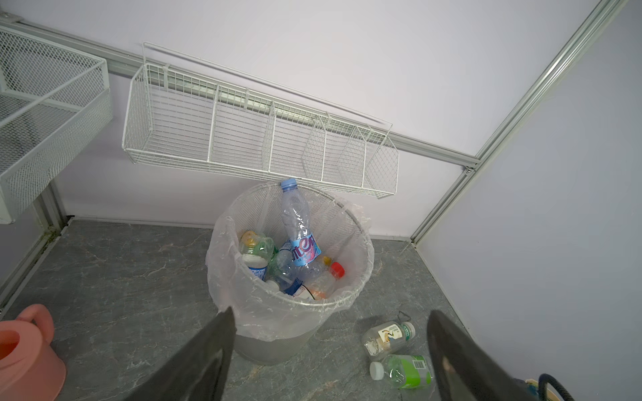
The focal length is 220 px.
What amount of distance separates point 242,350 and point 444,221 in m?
0.854

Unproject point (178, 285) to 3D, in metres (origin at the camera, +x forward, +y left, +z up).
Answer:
(0.528, 0.343, -0.195)

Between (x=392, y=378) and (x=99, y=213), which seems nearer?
(x=392, y=378)

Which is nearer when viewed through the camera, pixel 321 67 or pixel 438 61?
pixel 321 67

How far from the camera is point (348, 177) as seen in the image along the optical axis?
73.3 cm

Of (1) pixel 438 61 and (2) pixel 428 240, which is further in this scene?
(2) pixel 428 240

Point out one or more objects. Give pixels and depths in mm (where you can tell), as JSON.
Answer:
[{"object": "white coated-wire basket", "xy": [243, 139]}, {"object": "grey bin", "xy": [288, 347], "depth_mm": 437}]

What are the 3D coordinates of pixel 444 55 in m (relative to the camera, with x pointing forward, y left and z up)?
(0.561, -0.296, 0.327)

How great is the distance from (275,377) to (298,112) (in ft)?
1.796

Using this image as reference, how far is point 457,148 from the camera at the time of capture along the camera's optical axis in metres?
0.773

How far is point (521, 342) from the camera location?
68.6 centimetres

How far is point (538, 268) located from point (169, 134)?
1051 millimetres

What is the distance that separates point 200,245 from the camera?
2.050ft

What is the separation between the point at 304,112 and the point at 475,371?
1.798 ft

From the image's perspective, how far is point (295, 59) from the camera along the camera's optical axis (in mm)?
486

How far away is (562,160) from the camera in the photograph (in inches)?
25.14

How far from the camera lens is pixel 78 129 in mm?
336

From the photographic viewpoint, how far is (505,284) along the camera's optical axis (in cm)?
73.8
